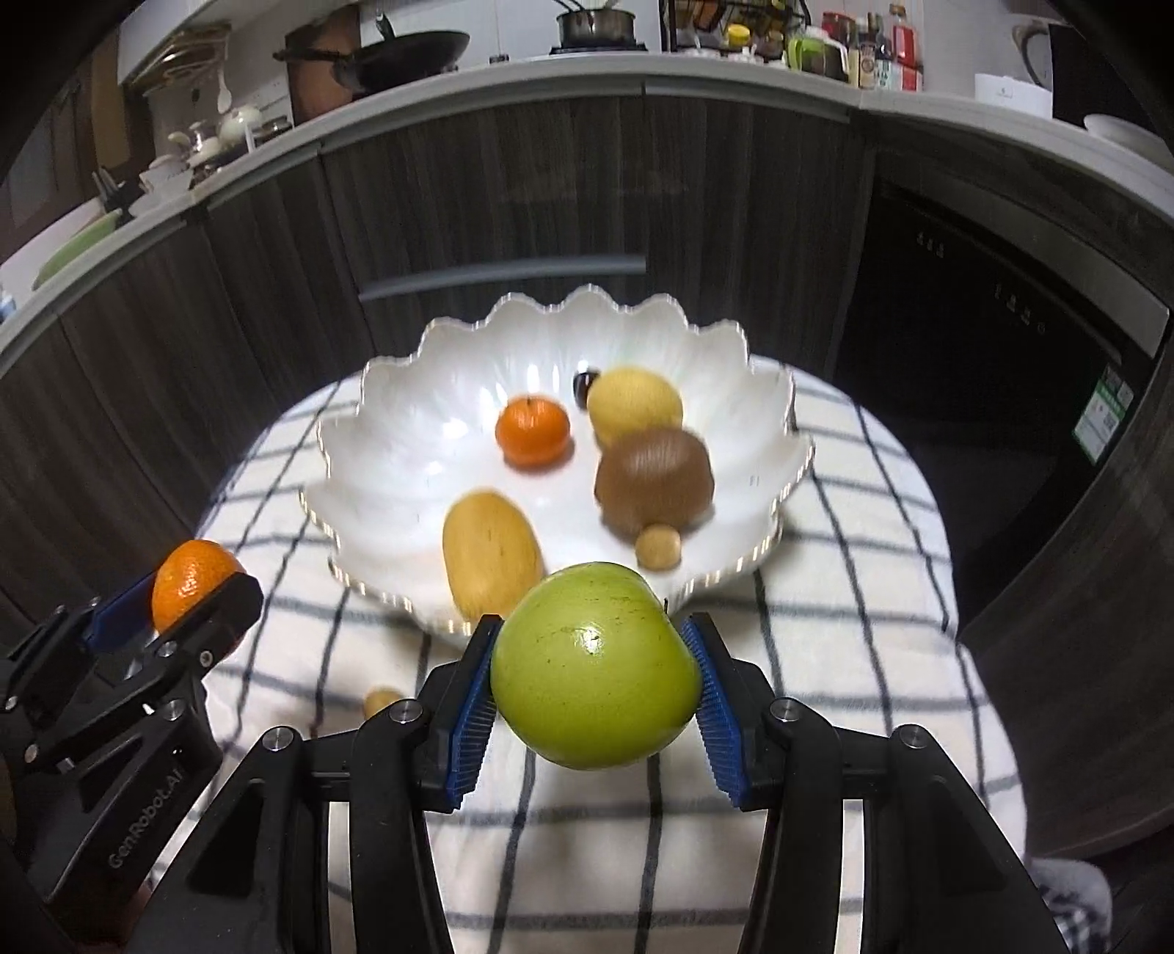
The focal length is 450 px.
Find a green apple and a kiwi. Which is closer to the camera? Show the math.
Green apple: at (593, 677), depth ≈ 8.1 cm
Kiwi: at (654, 475), depth ≈ 22.4 cm
Depths: 8.1 < 22.4
Closer to the camera: green apple
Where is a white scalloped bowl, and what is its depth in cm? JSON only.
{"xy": [417, 445], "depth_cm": 30.1}
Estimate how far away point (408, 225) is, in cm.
67.6
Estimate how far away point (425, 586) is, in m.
0.218
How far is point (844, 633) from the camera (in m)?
0.210
